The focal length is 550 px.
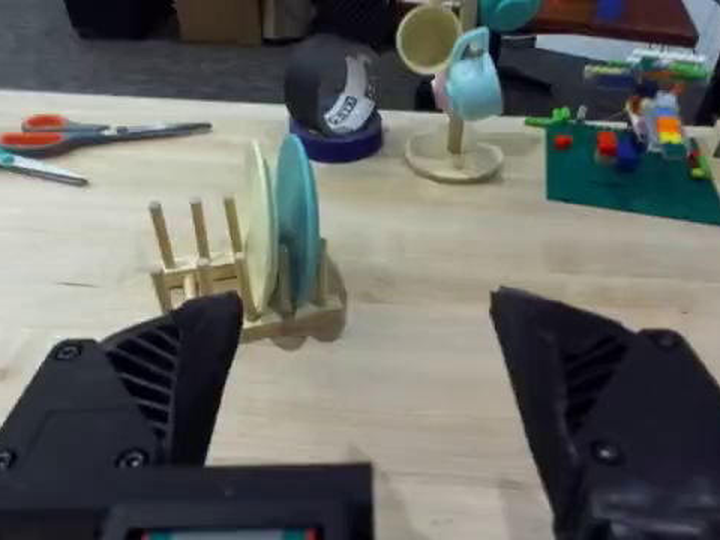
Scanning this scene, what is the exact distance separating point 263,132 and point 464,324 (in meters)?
0.33

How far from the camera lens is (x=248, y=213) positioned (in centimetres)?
39.1

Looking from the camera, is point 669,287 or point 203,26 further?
point 203,26

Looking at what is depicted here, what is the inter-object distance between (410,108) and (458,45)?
2149 millimetres

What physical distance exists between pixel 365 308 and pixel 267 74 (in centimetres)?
266.2

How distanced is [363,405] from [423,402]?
0.04m

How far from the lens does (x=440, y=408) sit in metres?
0.34

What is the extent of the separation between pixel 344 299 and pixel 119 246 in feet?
0.63

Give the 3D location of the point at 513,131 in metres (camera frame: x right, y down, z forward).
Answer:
(0.172, -0.155, 0.609)

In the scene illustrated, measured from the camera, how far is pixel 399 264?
441 millimetres

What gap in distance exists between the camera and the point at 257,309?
36.7 centimetres

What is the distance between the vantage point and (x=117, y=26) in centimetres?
307.1

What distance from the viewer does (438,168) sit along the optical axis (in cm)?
53.1

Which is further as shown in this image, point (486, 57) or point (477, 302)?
point (486, 57)

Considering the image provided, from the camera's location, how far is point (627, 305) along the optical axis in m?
0.41

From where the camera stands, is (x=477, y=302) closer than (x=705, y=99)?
Yes

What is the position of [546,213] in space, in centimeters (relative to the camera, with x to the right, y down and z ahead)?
(16.9, -5.1, 49.5)

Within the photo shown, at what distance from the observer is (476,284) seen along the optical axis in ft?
1.40

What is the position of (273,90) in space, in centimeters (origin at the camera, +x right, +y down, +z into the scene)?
(-41.9, -87.3, 265.9)

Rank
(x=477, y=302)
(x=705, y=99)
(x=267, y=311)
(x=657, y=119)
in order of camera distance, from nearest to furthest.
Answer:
(x=267, y=311)
(x=477, y=302)
(x=657, y=119)
(x=705, y=99)

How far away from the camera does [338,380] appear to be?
0.36 meters

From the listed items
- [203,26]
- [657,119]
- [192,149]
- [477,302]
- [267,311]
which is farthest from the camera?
[203,26]

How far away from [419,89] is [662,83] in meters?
2.22
